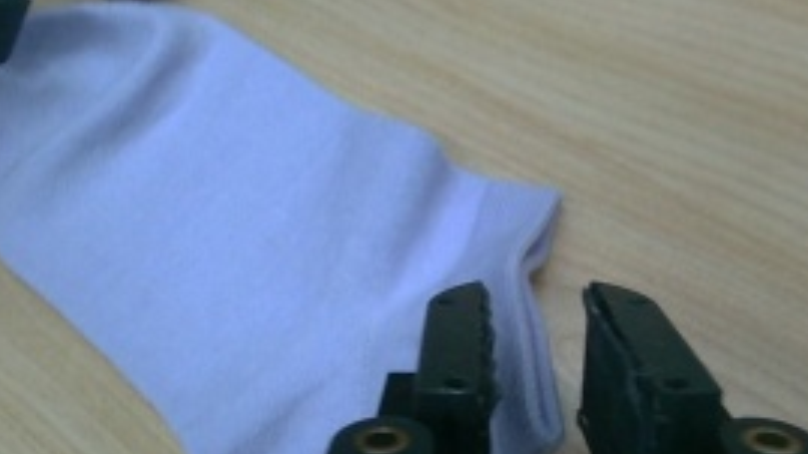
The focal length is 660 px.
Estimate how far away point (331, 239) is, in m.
0.147
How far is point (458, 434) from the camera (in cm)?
7.3
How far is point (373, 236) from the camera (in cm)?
14.6
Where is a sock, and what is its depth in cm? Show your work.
Pixel: (238, 223)
Edges: (180, 436), (348, 104)
Apparent span = sqrt((348 - 180)^2 + (436 - 104)^2) = 372 px
True span: about 8.6 cm
Depth = focal length * true span / apparent span = 660 * 8.6 / 372 = 15.3 cm
